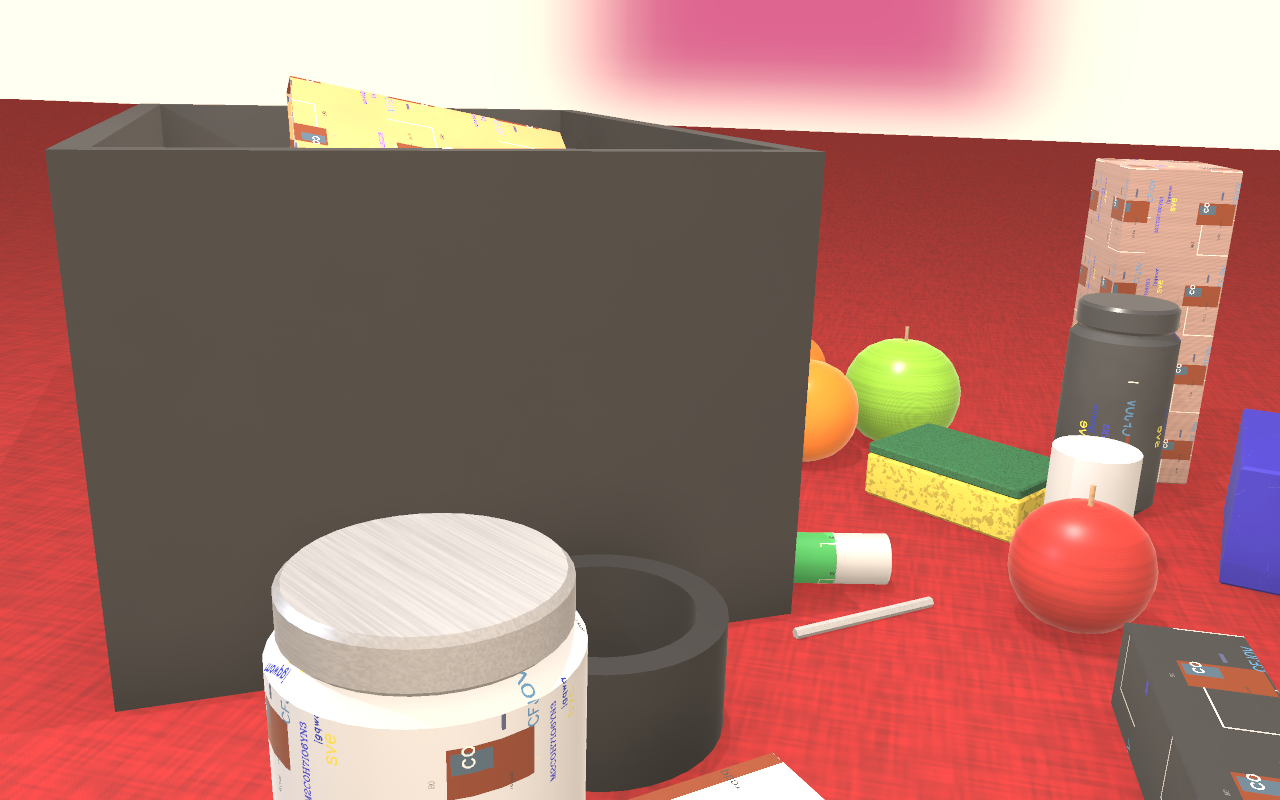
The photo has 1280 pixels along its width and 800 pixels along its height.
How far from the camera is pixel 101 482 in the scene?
0.416 meters

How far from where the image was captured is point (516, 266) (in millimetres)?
444

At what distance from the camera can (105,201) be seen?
0.389 metres

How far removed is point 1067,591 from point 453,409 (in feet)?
0.940

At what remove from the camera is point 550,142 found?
0.742m

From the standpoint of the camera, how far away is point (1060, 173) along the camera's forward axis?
3082 mm

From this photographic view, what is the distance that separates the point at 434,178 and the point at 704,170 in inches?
4.40

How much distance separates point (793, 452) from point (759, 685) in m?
0.107

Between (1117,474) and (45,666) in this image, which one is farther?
(1117,474)

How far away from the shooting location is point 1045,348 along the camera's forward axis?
3.547ft

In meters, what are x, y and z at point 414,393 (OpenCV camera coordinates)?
(-0.091, -0.003, 0.445)

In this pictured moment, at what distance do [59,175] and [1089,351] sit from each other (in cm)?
53.7

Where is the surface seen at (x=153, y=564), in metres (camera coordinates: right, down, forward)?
(-0.189, 0.064, 0.431)

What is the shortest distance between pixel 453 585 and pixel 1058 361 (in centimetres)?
88.4

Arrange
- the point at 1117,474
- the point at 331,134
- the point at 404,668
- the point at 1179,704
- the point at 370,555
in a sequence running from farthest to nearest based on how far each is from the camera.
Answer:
the point at 331,134
the point at 1117,474
the point at 1179,704
the point at 370,555
the point at 404,668

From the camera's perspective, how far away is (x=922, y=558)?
0.604 m

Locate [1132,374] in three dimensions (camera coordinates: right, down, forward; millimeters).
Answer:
(284, -15, 637)

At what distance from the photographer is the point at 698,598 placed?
1.464 ft

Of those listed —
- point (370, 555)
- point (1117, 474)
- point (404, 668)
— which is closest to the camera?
point (404, 668)

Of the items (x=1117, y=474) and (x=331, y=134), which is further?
(x=331, y=134)

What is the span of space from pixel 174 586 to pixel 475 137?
0.373 metres

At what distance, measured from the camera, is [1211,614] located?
1.804 feet

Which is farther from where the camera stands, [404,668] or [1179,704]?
[1179,704]
